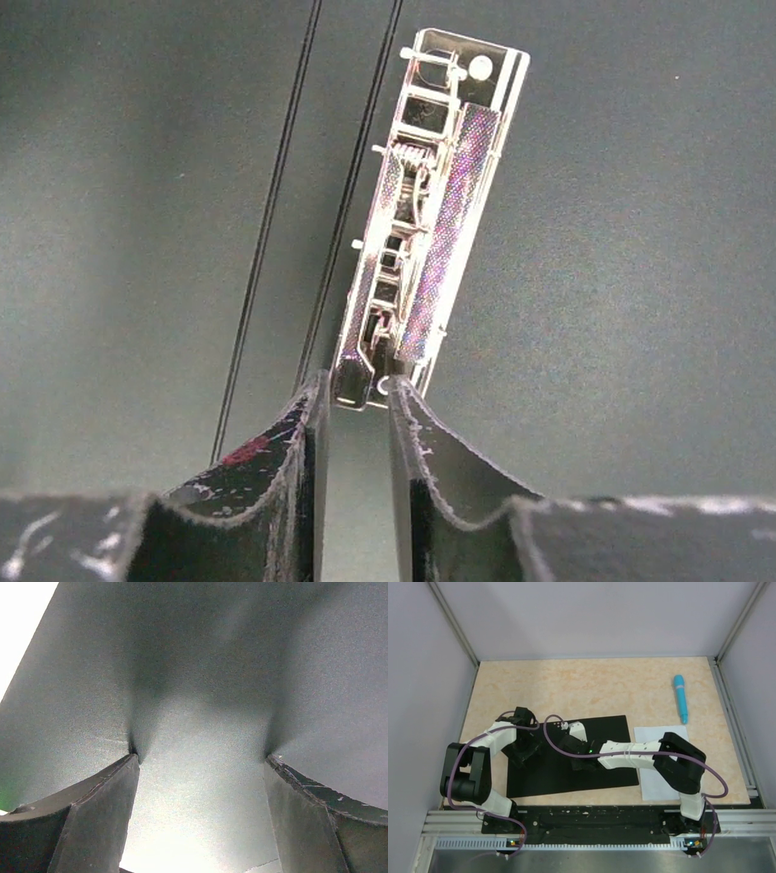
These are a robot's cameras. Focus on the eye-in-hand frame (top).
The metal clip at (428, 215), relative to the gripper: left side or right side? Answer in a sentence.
To reach the metal clip at (428, 215), the hand has to go right.
